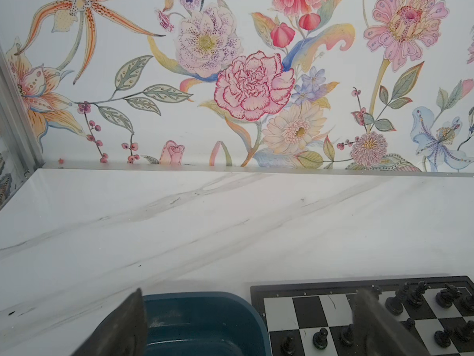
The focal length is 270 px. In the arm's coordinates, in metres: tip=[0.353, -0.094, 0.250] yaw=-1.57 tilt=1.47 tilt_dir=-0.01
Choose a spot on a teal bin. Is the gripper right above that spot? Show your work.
Teal bin: at (204, 319)
Where the gripper would land: below the picture
Gap right in the picture ≈ -0.026 m
Gap up in the picture ≈ 0.105 m
Picture right, in the arm's axes = (cos(yaw), sin(yaw)) = (cos(-1.57), sin(-1.57)) = (0.001, -1.000)
Picture up, in the arm's axes = (-sin(yaw), cos(yaw)) = (1.000, 0.001)
Move = gap right · picture right + gap up · picture up = -0.026 · (0.001, -1.000) + 0.105 · (1.000, 0.001) = (0.105, 0.026) m
Target = tip + move = (0.353, -0.094) + (0.105, 0.026) = (0.458, -0.068) m
Length of the move = √(0.105² + 0.026²) = 0.108 m
Lined up (within 0.02 m)? 0.108 ≥ 0.02, so no
